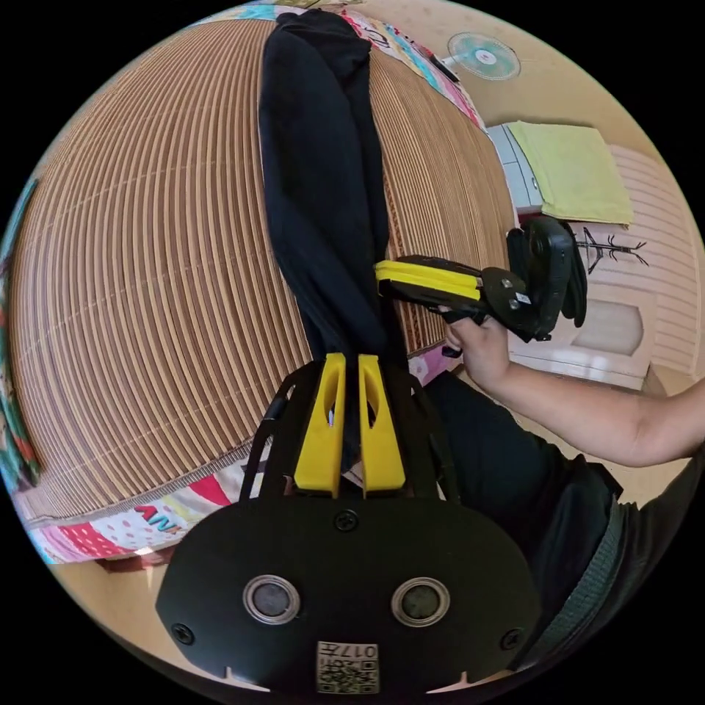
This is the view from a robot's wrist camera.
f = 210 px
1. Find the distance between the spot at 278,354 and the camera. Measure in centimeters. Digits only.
16.8
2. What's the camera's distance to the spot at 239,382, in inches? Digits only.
5.8
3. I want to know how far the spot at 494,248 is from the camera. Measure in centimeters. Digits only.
47.6
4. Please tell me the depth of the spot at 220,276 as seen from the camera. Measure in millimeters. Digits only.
130
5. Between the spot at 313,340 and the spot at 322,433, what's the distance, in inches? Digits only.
4.5
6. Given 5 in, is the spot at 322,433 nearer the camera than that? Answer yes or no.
yes
